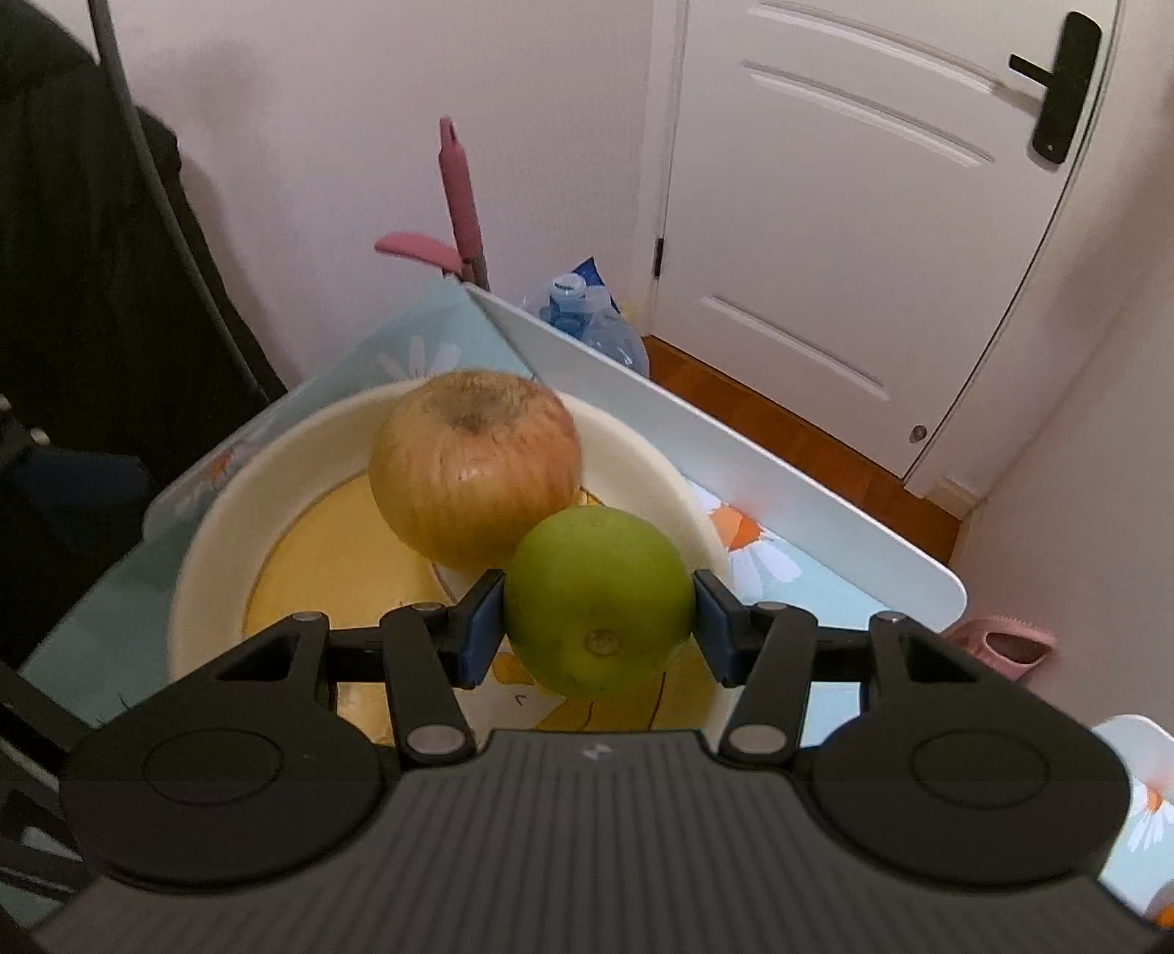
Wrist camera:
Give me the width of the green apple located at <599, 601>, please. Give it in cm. 4 cm
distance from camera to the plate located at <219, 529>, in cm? 18 cm
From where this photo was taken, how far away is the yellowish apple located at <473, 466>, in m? 0.16 m
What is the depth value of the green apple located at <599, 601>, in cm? 11 cm
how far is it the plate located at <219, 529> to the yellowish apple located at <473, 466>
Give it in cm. 12 cm
